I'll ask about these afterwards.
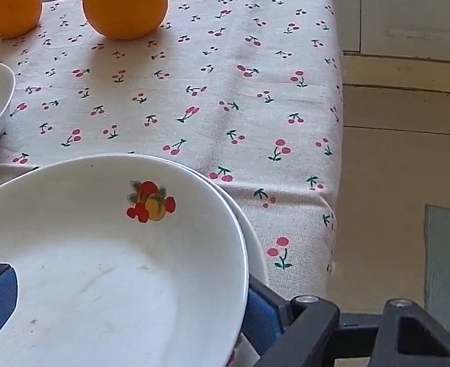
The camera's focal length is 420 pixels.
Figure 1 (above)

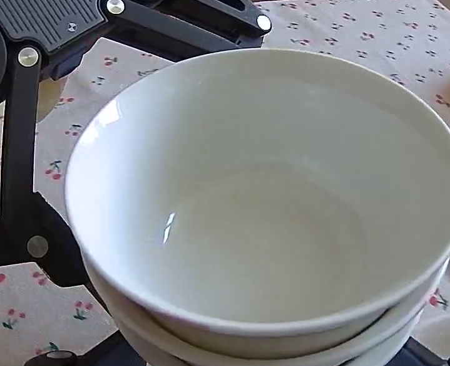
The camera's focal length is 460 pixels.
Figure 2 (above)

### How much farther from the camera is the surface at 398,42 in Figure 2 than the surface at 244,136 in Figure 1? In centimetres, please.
17.8 centimetres

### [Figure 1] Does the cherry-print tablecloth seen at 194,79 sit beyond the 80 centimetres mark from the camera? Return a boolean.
False

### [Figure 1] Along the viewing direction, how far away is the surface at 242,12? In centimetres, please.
About 38.8 centimetres

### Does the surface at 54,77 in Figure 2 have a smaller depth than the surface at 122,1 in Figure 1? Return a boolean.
True

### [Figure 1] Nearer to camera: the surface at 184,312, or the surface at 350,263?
The surface at 184,312

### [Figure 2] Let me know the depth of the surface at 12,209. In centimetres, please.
About 13.6 centimetres

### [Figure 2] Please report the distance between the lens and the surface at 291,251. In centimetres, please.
About 14.1 centimetres

